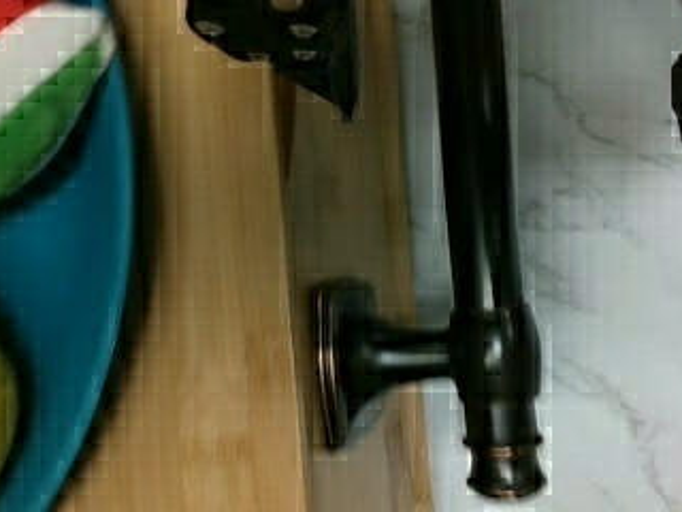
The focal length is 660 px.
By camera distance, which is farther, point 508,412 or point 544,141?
point 544,141

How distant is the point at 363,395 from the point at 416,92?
14.8 cm

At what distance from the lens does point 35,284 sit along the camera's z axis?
19.5 centimetres

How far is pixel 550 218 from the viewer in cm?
27.5

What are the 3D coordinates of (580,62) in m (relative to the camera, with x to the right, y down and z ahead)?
(0.100, -0.080, 0.269)

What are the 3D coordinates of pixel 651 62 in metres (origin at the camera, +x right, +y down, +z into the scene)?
(0.125, -0.078, 0.258)

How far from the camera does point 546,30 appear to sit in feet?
0.896

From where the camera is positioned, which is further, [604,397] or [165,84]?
[604,397]

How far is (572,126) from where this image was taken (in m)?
0.271

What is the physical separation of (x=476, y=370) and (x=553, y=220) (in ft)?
0.347

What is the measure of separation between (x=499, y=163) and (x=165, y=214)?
0.324 ft

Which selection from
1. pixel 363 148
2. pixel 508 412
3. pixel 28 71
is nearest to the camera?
pixel 28 71

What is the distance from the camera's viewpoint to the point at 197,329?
183 millimetres

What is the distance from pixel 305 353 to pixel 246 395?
2.0 cm

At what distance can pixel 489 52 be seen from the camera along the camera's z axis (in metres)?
0.196

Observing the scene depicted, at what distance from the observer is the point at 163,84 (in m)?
0.185

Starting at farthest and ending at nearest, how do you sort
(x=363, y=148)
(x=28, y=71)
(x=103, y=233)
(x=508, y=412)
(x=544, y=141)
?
(x=544, y=141) > (x=363, y=148) > (x=508, y=412) > (x=103, y=233) > (x=28, y=71)

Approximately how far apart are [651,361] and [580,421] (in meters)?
0.038

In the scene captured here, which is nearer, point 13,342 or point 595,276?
point 13,342

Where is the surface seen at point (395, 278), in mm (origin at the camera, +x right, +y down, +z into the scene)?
(22, 9, 270)

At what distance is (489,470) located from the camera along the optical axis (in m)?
0.195

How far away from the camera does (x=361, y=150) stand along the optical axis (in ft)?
0.817

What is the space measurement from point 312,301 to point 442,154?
0.201 feet
